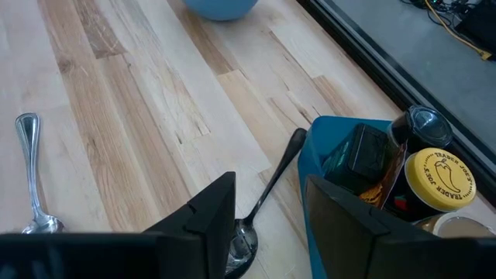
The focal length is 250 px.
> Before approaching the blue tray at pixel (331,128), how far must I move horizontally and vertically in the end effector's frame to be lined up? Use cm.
right by 7.7 cm, down by 2.5 cm
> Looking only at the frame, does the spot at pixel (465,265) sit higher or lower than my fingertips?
lower
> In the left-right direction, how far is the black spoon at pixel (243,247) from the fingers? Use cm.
left by 1.5 cm
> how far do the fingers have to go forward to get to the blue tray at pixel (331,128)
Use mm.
158 mm
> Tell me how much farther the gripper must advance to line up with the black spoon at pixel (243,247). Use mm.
83 mm
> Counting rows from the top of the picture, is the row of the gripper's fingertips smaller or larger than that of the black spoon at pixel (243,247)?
smaller
